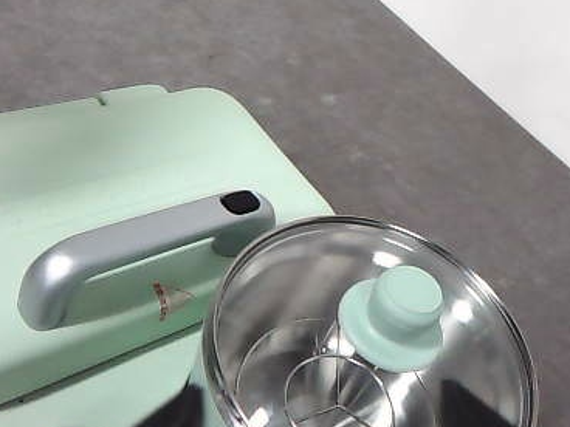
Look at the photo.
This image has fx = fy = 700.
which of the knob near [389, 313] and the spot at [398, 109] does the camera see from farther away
The spot at [398, 109].
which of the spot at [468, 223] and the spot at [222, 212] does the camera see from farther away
The spot at [468, 223].
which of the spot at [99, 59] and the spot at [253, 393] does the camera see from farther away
The spot at [99, 59].
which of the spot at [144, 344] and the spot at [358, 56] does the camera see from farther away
The spot at [358, 56].
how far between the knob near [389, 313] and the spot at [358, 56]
535 millimetres.
